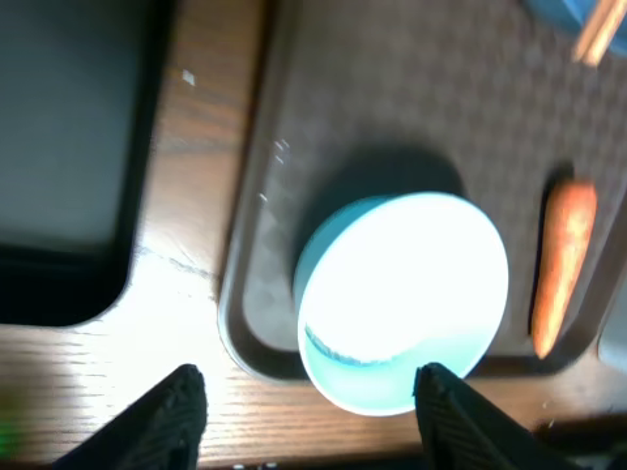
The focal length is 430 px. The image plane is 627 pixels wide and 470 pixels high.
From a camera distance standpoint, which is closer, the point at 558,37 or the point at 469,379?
the point at 558,37

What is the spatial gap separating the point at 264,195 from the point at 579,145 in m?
0.219

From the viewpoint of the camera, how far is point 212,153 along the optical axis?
0.205 metres

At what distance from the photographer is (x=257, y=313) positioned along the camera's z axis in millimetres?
237

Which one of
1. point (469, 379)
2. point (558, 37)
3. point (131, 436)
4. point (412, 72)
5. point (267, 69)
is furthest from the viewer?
point (469, 379)

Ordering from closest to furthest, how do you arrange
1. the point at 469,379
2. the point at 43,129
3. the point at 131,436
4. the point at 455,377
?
the point at 131,436
the point at 455,377
the point at 43,129
the point at 469,379

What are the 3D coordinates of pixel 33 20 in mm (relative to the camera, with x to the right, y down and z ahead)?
(-111, -85, 164)

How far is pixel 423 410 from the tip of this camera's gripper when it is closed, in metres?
0.027

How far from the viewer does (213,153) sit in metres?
0.205

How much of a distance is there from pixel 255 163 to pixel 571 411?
0.367 metres

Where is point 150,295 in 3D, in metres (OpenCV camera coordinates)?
(-0.083, 0.031, 0.215)

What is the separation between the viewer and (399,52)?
0.222 metres

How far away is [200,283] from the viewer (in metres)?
0.222

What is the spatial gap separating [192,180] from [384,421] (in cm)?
21.4

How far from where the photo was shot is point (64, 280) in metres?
0.192

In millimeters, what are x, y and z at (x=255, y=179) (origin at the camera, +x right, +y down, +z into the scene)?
(-29, -28, 211)

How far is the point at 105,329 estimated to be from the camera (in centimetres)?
21.1

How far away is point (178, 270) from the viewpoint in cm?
21.6

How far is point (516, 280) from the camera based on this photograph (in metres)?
0.302

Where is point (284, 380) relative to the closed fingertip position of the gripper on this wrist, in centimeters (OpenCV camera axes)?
(-1.4, 4.8, 14.4)

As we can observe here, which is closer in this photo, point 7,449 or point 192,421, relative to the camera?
point 192,421

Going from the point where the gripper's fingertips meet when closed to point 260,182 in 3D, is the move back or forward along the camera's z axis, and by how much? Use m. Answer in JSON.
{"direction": "forward", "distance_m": 0.120}

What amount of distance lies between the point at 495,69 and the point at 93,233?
0.234 meters

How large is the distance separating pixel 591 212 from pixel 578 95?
0.076 m

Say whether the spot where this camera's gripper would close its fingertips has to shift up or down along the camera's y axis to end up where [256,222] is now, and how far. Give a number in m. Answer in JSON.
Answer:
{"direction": "up", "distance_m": 0.040}

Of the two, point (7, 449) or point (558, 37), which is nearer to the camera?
point (7, 449)

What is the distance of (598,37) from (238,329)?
226mm
